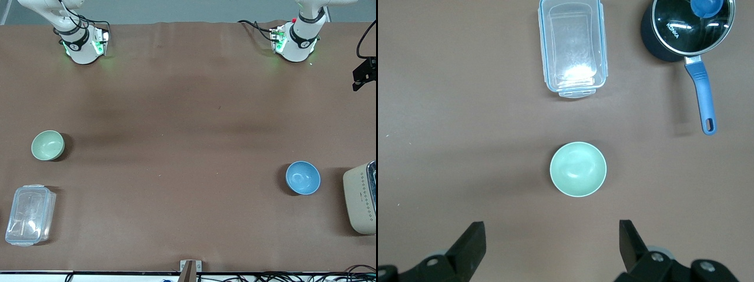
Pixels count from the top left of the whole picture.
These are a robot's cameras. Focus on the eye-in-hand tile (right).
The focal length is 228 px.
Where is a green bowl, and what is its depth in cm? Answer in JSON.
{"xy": [577, 169], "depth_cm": 58.1}
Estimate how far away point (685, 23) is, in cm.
47.1
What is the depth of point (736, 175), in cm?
58.9
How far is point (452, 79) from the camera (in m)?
0.554
